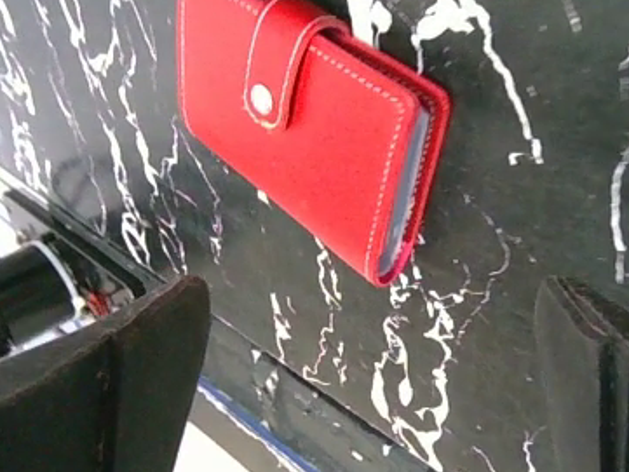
How far away from the viewer does the spot at pixel <375, 408> sit?
(A) 11.9 inches
(B) 18.5 inches
(C) 7.6 inches

(A) 11.9 inches

How far apart, point to point, are the red holder at <312, 134> and the spot at pixel <75, 223>?
(A) 6.8 inches
(B) 23.9 inches
(C) 12.8 inches
(D) 44.8 inches

(C) 12.8 inches

How far are the spot at pixel <25, 173> and the spot at pixel <375, 408> from each other?
(A) 13.7 inches
(B) 19.4 inches
(C) 9.6 inches

(A) 13.7 inches

I'd like the distance from the camera to the red holder at <312, 134>.
(A) 8.4 inches
(B) 11.9 inches
(C) 6.0 inches
(D) 16.8 inches

(A) 8.4 inches

